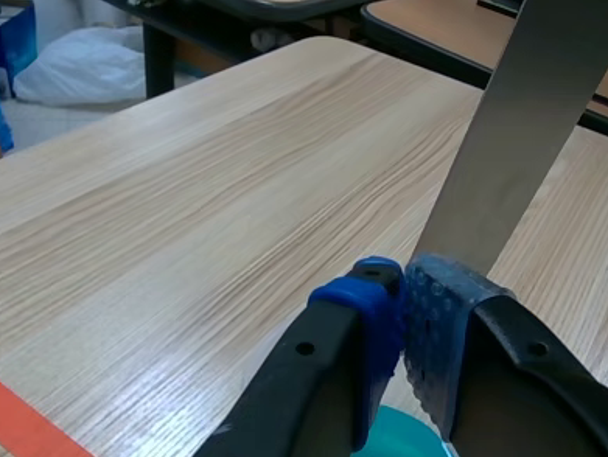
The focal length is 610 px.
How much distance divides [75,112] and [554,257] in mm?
1967

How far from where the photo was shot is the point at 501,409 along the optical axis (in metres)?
0.088

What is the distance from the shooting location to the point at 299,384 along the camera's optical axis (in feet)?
0.270

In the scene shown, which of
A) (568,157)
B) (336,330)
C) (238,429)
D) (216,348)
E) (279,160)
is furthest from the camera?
(568,157)

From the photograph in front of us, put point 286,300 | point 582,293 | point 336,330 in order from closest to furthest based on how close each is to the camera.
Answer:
point 336,330, point 286,300, point 582,293

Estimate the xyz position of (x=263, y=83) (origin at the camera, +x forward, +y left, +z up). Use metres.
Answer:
(0.607, 0.038, 0.141)

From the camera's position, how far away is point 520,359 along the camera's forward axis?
8.3 cm

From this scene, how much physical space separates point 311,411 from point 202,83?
54.7 centimetres

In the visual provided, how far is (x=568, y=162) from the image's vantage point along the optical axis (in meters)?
0.541

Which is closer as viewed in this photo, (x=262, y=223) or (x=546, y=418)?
(x=546, y=418)

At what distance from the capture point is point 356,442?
0.109 m

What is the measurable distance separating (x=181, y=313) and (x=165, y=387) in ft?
0.173

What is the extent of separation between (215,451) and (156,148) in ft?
1.449

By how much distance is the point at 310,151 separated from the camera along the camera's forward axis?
0.510 metres

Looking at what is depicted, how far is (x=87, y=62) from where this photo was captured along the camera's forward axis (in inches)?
82.57

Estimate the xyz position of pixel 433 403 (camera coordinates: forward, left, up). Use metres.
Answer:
(0.111, -0.024, -0.033)

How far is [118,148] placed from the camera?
0.485 m

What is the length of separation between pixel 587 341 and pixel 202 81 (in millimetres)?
415

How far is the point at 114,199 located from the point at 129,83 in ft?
5.824

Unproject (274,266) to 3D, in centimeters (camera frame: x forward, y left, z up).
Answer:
(39.0, 1.8, -2.4)

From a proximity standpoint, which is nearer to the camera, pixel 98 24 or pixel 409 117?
pixel 409 117

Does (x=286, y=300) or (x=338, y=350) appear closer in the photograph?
(x=338, y=350)

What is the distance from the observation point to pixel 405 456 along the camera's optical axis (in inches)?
9.87
